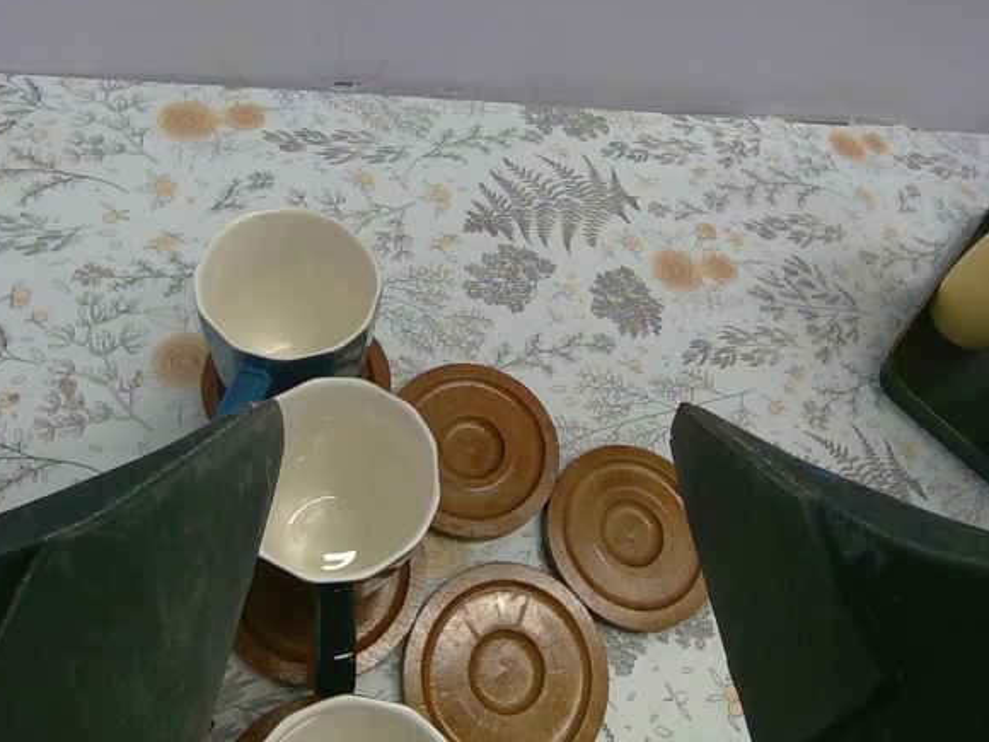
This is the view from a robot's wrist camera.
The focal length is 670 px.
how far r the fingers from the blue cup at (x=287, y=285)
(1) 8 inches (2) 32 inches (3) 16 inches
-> (1)
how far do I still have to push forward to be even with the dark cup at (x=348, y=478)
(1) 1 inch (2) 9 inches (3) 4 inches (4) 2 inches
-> (4)
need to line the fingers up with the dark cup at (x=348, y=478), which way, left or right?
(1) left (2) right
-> (1)
